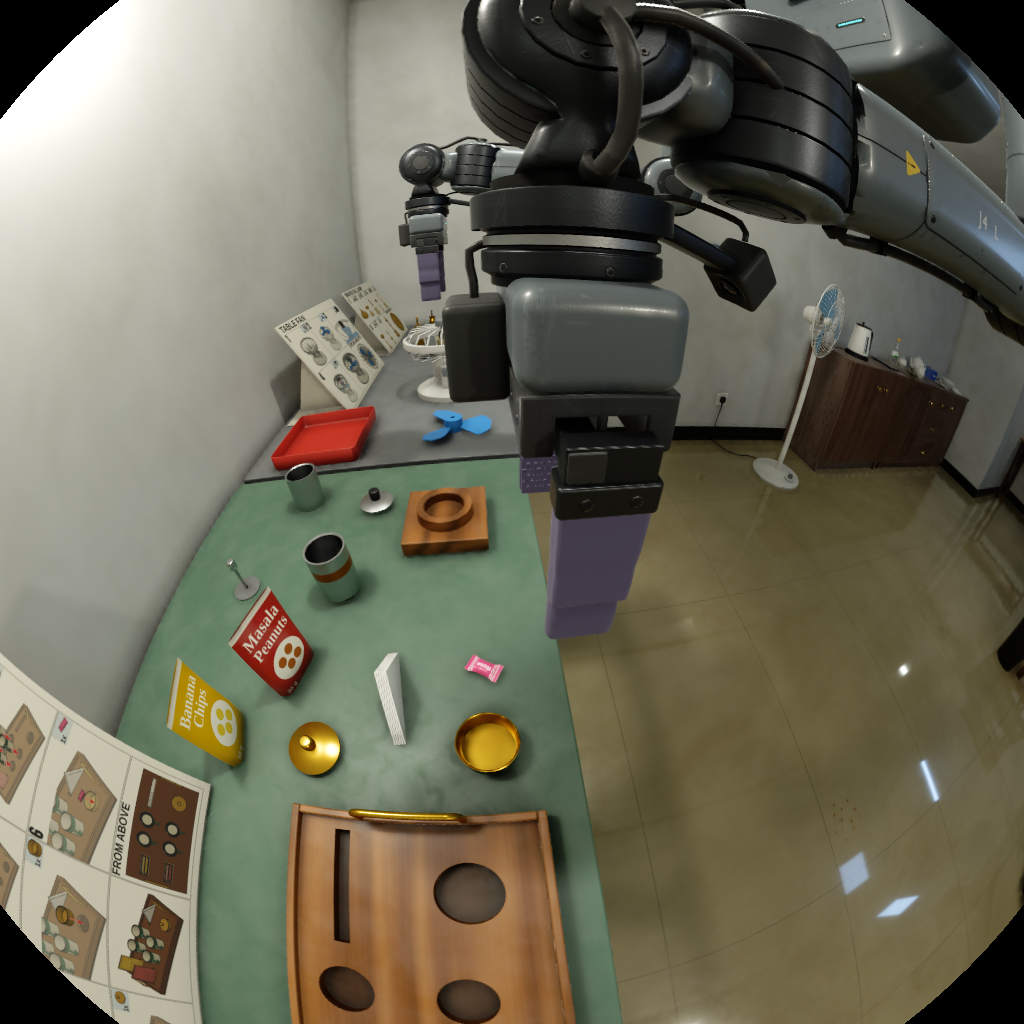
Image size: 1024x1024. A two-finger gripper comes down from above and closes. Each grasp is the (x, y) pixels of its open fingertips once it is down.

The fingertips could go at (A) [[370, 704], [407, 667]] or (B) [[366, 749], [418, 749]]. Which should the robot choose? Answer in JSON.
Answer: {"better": "A", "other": "misses"}

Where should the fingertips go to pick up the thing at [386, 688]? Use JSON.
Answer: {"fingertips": [[373, 688], [406, 684]]}

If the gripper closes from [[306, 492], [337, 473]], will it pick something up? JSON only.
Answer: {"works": false, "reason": "finger_hits_object"}

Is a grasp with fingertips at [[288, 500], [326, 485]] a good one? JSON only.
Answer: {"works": true}

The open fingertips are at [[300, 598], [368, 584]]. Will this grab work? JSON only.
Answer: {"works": false, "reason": "slips"}

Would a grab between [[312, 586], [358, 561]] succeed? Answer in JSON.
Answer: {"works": true}

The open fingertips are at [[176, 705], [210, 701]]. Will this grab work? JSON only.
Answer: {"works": true}

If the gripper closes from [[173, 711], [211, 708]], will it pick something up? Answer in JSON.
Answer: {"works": true}

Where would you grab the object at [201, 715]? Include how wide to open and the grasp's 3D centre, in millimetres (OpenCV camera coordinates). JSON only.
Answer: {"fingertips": [[190, 746], [196, 668]], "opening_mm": 88, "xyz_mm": [-308, 187, 252]}

